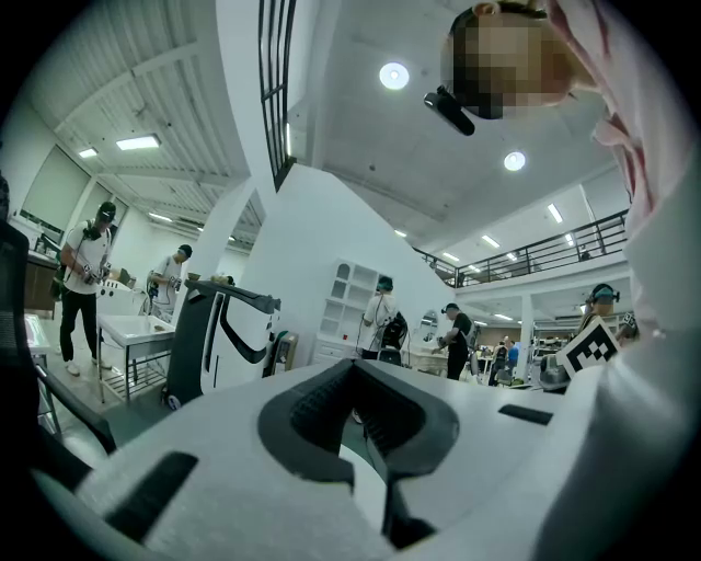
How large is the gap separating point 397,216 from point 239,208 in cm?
649.7

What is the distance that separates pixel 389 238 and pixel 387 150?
11.315 feet

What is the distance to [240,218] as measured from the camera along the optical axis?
3.240 m

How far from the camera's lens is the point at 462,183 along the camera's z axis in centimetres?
437.0

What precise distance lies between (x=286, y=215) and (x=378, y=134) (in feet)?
12.402

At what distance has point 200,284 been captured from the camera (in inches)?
36.58

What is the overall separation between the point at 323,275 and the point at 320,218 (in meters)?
0.984

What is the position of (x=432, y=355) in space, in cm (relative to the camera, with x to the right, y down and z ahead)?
(134.2, 124.9, 237.8)

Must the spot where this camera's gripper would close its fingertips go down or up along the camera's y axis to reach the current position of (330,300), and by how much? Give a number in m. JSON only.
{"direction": "down", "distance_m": 0.250}

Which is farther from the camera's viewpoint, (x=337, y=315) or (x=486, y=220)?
(x=486, y=220)

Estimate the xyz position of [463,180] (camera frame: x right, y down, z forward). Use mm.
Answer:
(3702, -3201, 4239)

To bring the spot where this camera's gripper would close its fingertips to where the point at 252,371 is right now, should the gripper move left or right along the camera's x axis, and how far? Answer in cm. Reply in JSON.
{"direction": "left", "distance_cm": 69.9}

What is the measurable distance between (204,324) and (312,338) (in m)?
1.553

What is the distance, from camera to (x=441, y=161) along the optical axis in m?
3.984

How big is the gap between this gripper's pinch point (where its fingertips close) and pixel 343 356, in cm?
192.0

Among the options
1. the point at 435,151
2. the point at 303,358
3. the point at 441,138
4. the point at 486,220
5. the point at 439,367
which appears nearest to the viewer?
the point at 303,358

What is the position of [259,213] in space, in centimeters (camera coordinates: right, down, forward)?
(-147.1, -107.3, 238.7)

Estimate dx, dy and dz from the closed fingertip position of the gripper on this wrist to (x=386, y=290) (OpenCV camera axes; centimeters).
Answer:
(43.3, 9.2, 184.3)

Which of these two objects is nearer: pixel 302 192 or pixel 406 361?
pixel 406 361

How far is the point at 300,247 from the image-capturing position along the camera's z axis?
247.1 cm

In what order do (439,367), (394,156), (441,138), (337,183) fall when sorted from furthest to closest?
(394,156) → (441,138) → (337,183) → (439,367)

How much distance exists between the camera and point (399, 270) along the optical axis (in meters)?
2.822

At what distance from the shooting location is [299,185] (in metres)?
2.705

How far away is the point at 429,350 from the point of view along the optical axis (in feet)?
8.319

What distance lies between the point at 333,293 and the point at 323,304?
0.211 meters

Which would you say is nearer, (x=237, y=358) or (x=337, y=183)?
(x=237, y=358)

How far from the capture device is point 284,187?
103.84 inches
